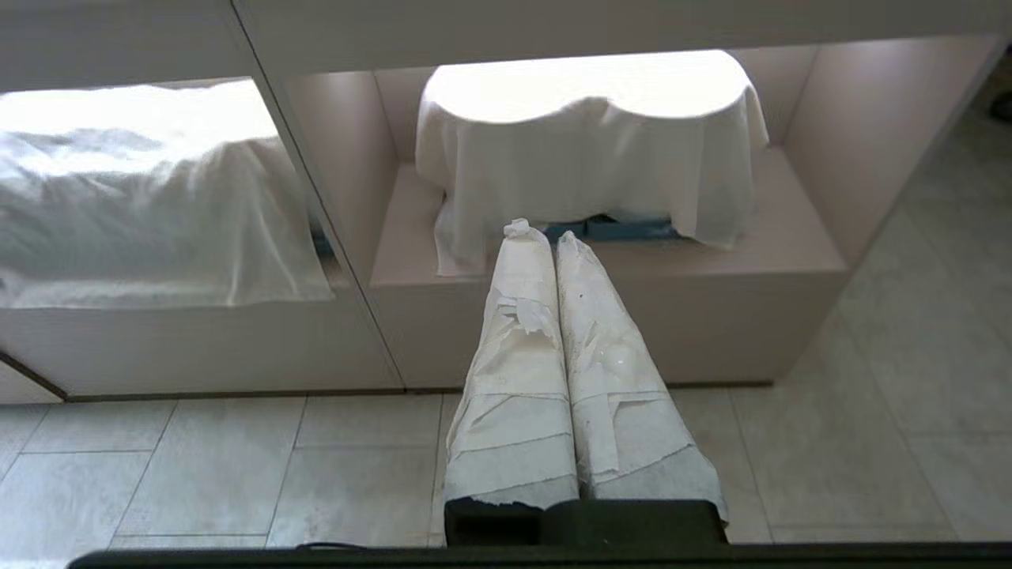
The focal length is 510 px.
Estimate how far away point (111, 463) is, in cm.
116.0
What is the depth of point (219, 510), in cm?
108.5
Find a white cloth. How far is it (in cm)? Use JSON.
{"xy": [571, 139], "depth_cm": 79.0}
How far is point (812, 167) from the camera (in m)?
0.950
